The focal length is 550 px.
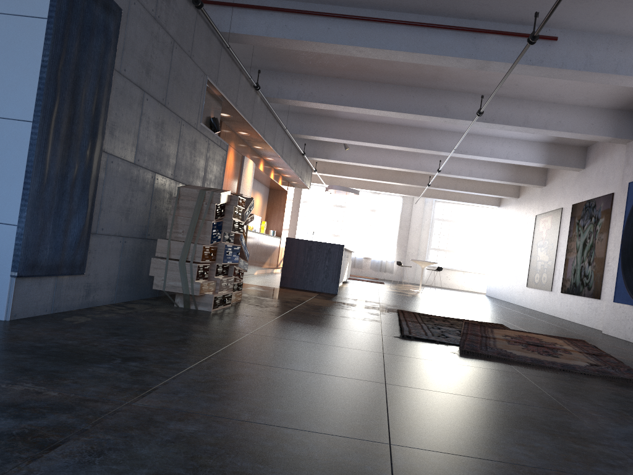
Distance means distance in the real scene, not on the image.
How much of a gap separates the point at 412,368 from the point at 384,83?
7.21 metres

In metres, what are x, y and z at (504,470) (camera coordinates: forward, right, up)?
(2.09, 0.63, -0.84)

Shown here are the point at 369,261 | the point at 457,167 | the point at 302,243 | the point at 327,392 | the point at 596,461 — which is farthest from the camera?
the point at 369,261

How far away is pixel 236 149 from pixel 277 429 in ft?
28.3

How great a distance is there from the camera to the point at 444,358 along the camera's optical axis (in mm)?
4575

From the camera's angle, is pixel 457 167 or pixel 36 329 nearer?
pixel 36 329

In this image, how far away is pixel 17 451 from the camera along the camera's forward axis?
1680mm

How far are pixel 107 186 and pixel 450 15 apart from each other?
478 cm

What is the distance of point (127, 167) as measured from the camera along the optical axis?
5044mm

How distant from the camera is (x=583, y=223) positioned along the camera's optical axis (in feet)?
39.9

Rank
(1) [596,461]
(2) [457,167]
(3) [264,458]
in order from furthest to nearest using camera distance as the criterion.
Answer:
(2) [457,167] > (1) [596,461] > (3) [264,458]

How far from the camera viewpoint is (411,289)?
1703 centimetres

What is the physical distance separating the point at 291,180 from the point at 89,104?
11583mm

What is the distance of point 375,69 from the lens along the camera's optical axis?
9342 mm

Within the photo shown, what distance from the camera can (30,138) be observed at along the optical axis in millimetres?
3667

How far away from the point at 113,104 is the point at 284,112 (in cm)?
865

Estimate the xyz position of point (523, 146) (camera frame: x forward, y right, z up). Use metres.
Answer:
(12.64, 4.25, 2.37)

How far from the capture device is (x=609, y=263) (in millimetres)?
10500

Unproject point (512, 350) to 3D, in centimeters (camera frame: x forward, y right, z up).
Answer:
(541, 171, -100)

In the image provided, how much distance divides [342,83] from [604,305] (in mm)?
6514

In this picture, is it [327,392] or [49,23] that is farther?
[49,23]

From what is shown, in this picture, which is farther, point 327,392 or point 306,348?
point 306,348

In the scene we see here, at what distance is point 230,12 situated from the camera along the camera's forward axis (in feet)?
23.8
